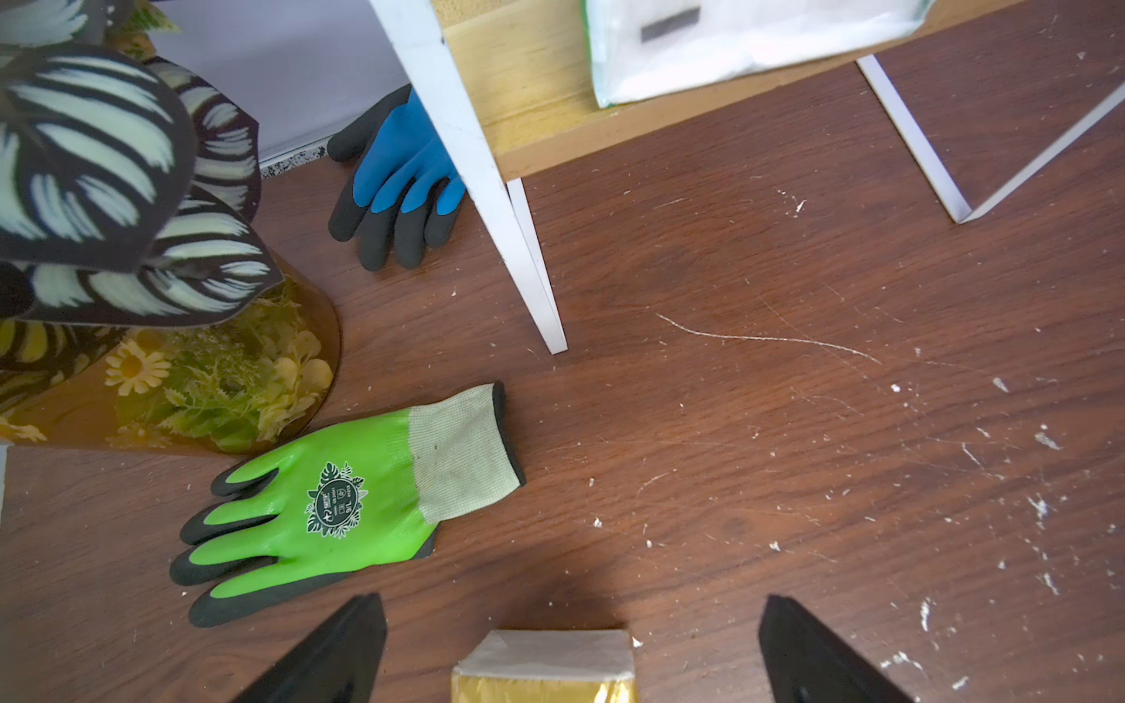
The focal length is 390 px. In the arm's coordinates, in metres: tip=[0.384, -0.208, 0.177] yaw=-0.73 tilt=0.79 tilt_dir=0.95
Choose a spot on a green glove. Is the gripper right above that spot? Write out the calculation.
Green glove: pixel (341, 504)
Where the gripper would land: (590, 545)
Error right in the picture ≈ -0.159 m
Error up in the picture ≈ 0.024 m
Picture right, in the arm's axes = (cos(yaw), sin(yaw)) = (cos(-0.73), sin(-0.73)) = (0.745, -0.667)
Picture up, in the arm's axes = (-sin(yaw), cos(yaw)) = (0.667, 0.745)
Move = error right × picture right + error up × picture up = -0.159 × (0.745, -0.667) + 0.024 × (0.667, 0.745) = (-0.102, 0.124) m
New position = tip + move = (0.384, -0.208) + (-0.102, 0.124) = (0.282, -0.084) m
Distance to move = √((-0.102)² + 0.124²) = 0.161 m
Lined up (within 0.02 m)? 0.161 ≥ 0.02, so no
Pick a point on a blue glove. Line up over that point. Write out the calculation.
Blue glove: pixel (404, 191)
Where the gripper would land: (590, 545)
Error right in the picture ≈ -0.135 m
Error up in the picture ≈ 0.238 m
Picture right, in the arm's axes = (cos(yaw), sin(yaw)) = (cos(-0.73), sin(-0.73)) = (0.745, -0.667)
Picture up, in the arm's axes = (-sin(yaw), cos(yaw)) = (0.667, 0.745)
Move = error right × picture right + error up × picture up = -0.135 × (0.745, -0.667) + 0.238 × (0.667, 0.745) = (0.058, 0.267) m
New position = tip + move = (0.384, -0.208) + (0.058, 0.267) = (0.442, 0.059) m
Distance to move = √(0.058² + 0.267²) = 0.273 m
Lined up before the move (within 0.02 m)? 0.273 ≥ 0.02, so no
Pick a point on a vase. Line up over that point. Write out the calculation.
Vase: pixel (224, 389)
Where the gripper would land: (590, 545)
Error right in the picture ≈ -0.205 m
Error up in the picture ≈ 0.082 m
Picture right, in the arm's axes = (cos(yaw), sin(yaw)) = (cos(-0.73), sin(-0.73)) = (0.745, -0.667)
Picture up, in the arm's axes = (-sin(yaw), cos(yaw)) = (0.667, 0.745)
Move = error right × picture right + error up × picture up = -0.205 × (0.745, -0.667) + 0.082 × (0.667, 0.745) = (-0.098, 0.198) m
New position = tip + move = (0.384, -0.208) + (-0.098, 0.198) = (0.286, -0.010) m
Distance to move = √((-0.098)² + 0.198²) = 0.221 m
Lined up before the move (within 0.02 m)? 0.221 ≥ 0.02, so no
